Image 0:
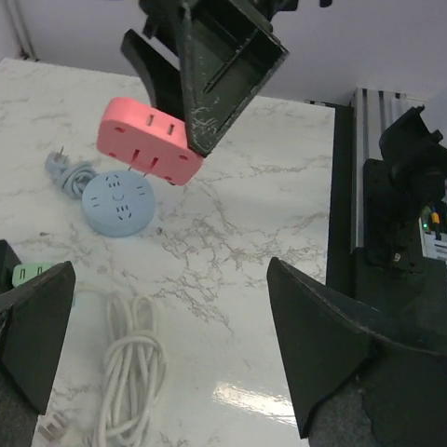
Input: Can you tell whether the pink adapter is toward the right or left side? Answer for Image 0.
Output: left
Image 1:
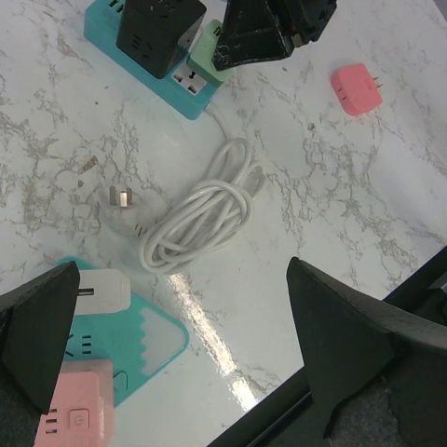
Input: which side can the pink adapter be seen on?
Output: right
